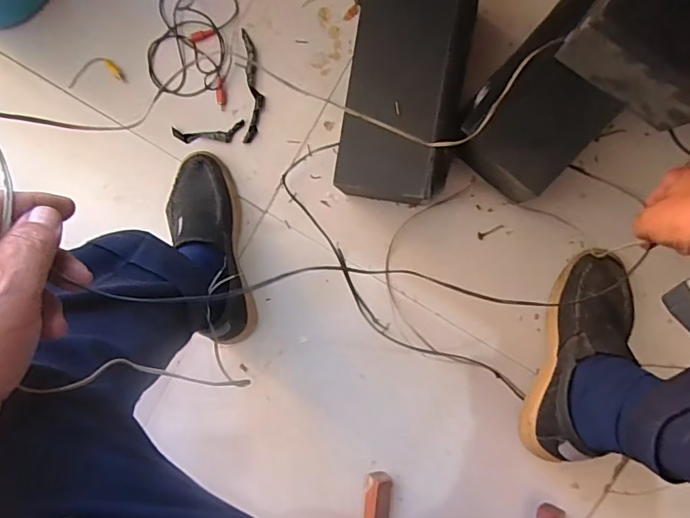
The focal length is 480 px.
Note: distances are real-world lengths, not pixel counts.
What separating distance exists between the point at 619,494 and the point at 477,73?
59.3 cm

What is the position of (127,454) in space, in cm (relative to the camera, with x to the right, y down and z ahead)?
(-14.6, 13.1, 31.9)

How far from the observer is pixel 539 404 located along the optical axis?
1.957 ft

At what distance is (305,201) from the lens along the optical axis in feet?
2.226

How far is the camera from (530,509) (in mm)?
660

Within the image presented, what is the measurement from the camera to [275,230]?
26.83 inches

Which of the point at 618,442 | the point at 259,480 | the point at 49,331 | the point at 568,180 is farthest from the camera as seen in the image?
the point at 259,480

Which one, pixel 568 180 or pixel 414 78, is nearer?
pixel 414 78

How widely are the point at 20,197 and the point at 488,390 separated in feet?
1.950

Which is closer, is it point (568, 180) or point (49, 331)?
point (49, 331)

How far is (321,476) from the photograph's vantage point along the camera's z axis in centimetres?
70.1

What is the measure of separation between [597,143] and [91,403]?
644mm

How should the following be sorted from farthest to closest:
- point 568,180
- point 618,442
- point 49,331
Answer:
point 568,180, point 618,442, point 49,331

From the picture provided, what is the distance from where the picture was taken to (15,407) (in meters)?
0.265

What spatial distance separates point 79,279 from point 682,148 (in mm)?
700

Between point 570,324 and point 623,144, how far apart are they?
248 millimetres

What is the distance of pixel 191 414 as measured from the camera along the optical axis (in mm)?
732

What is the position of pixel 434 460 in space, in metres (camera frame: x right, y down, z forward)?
(0.127, 0.284, 0.678)

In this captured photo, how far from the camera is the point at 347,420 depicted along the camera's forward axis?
69.0cm

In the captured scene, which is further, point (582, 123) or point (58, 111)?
point (58, 111)

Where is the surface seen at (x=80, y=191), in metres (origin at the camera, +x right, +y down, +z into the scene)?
(-0.397, -0.102, 0.709)

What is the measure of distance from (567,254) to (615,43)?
0.946ft

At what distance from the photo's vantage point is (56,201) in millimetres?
264
